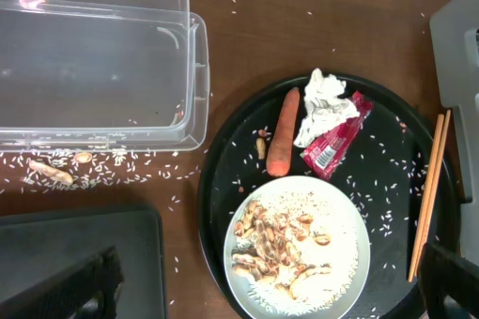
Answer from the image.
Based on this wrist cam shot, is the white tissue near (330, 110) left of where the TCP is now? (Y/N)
N
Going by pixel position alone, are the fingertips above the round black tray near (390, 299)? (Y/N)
Y.
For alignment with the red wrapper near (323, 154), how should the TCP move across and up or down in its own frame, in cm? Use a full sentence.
The in-plane displacement from the gripper axis to the red wrapper near (323, 154) amounts to 6.9 centimetres to the right and 11.2 centimetres down.
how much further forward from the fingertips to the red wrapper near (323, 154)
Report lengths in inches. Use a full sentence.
Only counting the approach direction, the red wrapper near (323, 154) is forward of the fingertip plane by 11.9 inches.
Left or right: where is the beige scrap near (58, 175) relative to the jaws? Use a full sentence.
Relative to my fingers, the beige scrap near (58, 175) is on my left.
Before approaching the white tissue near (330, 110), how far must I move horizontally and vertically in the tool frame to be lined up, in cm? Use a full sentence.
The sideways and vertical offset from the gripper's axis to the white tissue near (330, 110) is 7.6 centimetres to the right and 5.6 centimetres down.
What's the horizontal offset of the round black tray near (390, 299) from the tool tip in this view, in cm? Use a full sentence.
The lateral move that lines the hand up with the round black tray near (390, 299) is 15.9 centimetres to the right.
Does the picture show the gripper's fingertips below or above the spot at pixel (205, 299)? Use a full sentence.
In the picture, the gripper's fingertips are above the spot at pixel (205, 299).
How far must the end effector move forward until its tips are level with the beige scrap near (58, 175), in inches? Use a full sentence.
Ignoring sideways offset, the beige scrap near (58, 175) is ahead of the fingertips along the approach axis by 9.2 inches.
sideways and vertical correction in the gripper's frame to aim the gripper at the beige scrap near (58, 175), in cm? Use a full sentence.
To line the gripper up with the beige scrap near (58, 175) in its own frame, it should move 25.0 centimetres to the left and 10.7 centimetres down.
